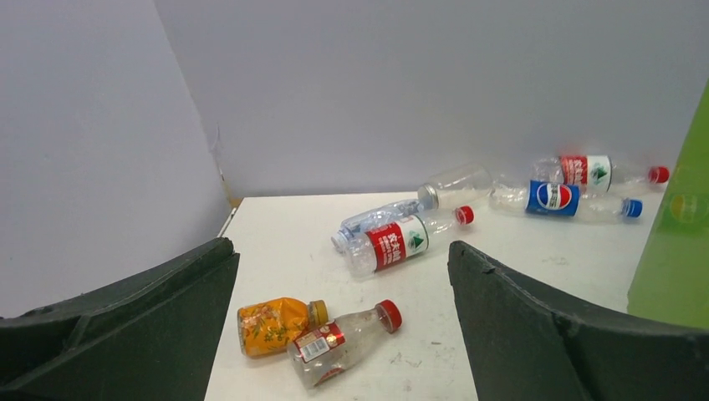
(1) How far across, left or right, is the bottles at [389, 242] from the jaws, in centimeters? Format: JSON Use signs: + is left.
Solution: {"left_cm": -5.9}
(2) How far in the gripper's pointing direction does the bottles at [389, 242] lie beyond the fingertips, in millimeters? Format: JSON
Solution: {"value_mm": 225}
